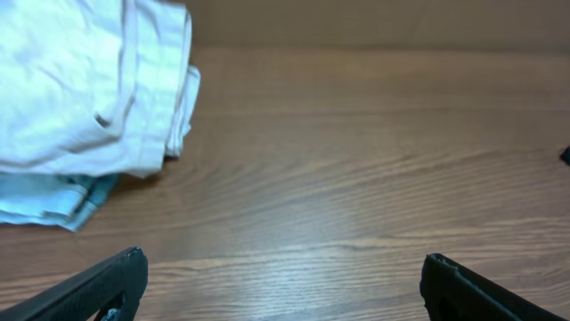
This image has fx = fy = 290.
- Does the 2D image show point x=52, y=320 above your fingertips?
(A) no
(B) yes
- A
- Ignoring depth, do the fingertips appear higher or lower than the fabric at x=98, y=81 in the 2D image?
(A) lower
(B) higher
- A
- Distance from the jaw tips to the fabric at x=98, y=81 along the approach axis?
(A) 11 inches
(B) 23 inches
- A
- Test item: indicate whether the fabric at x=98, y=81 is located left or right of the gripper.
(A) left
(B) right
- A
